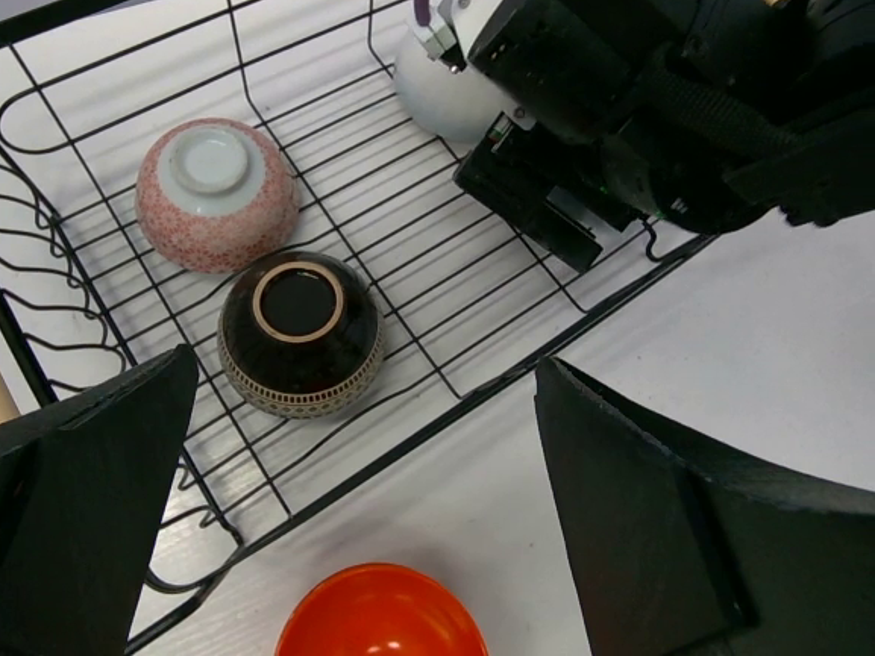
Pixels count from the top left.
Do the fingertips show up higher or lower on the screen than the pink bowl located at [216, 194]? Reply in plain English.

The fingertips are lower in the picture.

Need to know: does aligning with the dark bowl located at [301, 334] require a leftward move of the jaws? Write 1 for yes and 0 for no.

1

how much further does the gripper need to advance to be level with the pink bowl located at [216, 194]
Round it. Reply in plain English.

Approximately 21 cm.

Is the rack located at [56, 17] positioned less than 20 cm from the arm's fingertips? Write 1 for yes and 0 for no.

0

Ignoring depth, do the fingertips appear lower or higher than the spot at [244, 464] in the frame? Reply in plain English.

The fingertips are higher in the frame.

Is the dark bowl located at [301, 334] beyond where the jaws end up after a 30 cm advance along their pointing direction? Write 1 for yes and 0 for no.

0

